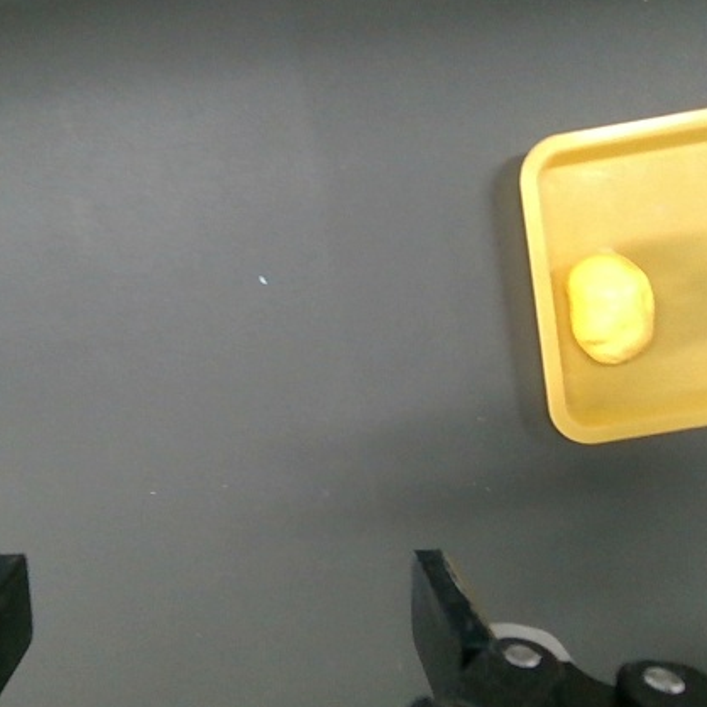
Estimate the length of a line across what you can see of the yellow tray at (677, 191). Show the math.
Physical size ≈ 25.9 cm
Opposite edges: (657, 119), (695, 425)
Size in pixels = √((695 - 657)² + (425 - 119)²) = 308 px
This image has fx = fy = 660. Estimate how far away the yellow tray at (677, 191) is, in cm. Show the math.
Depth = focal length · physical size / size in pixels = 660 · 25.9 / 308 = 55.5 cm
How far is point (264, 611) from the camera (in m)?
0.618
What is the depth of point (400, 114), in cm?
56.6
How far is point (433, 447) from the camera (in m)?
0.596
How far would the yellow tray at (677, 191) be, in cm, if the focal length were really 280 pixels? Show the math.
Depth = focal length · physical size / size in pixels = 280 · 25.9 / 308 = 23.5 cm
